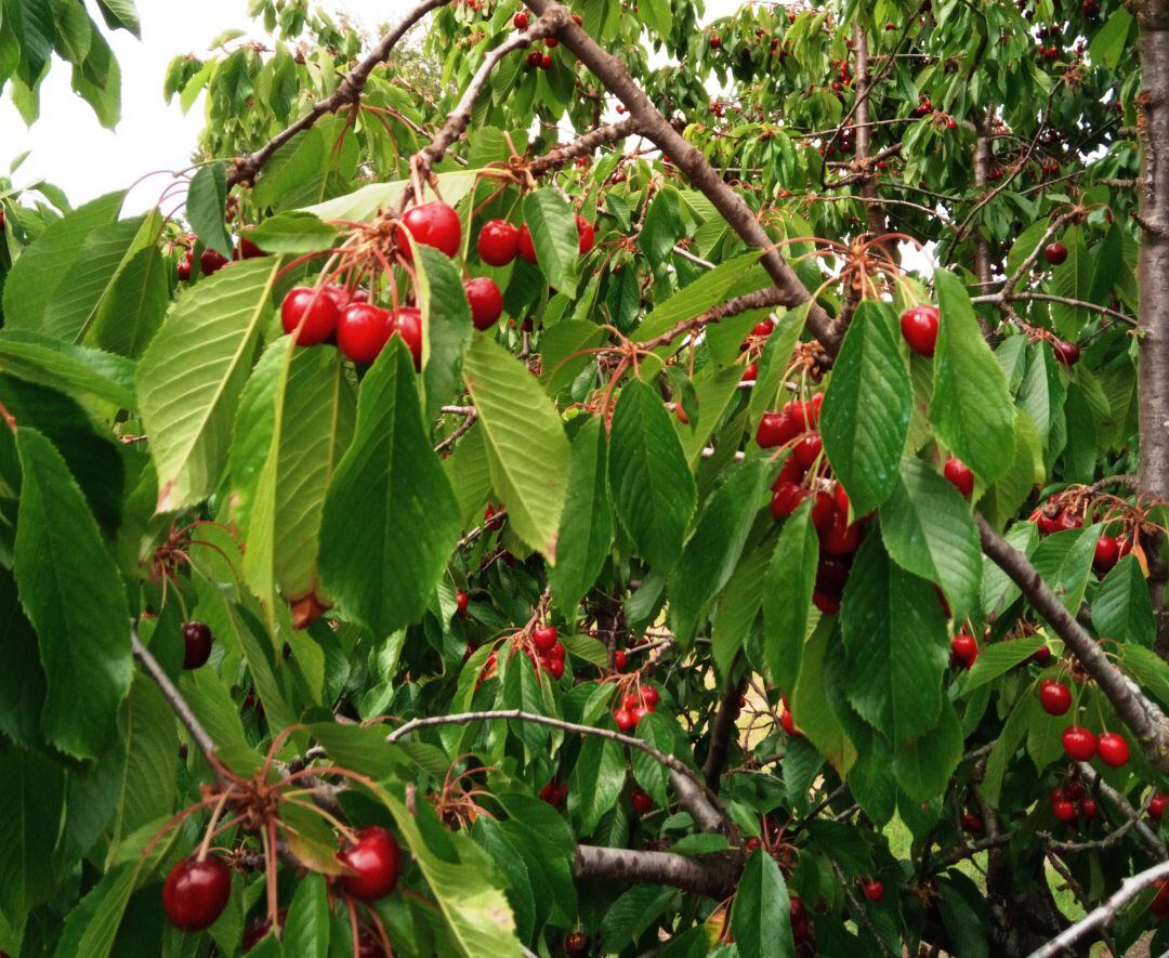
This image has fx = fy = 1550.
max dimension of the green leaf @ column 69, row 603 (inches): 4
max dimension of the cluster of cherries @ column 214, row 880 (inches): 3
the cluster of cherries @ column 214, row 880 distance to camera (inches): 19
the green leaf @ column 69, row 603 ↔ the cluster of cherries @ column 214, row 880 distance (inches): 4
